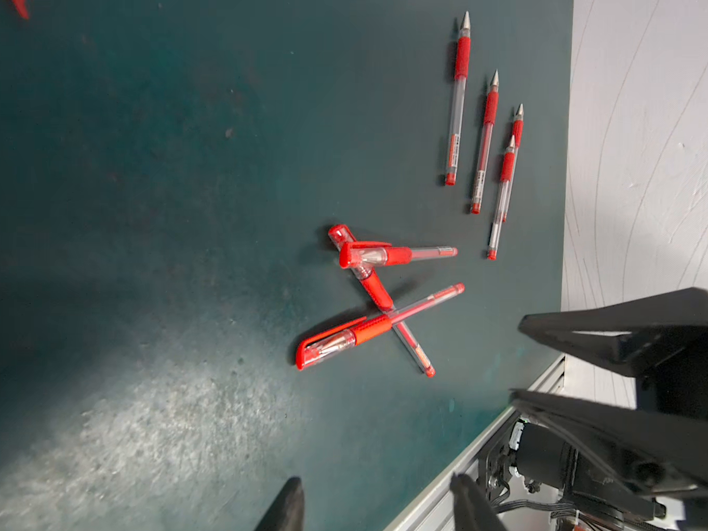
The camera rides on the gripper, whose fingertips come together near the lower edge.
In this image, the pen at (x=492, y=94) sits on the gripper's right.
Along the tool axis, the pen at (x=492, y=94) sits beyond the tool tip by 32 cm.
In the gripper's own frame, the pen at (x=492, y=94)'s up/down displacement from the approach line is 10 cm up.
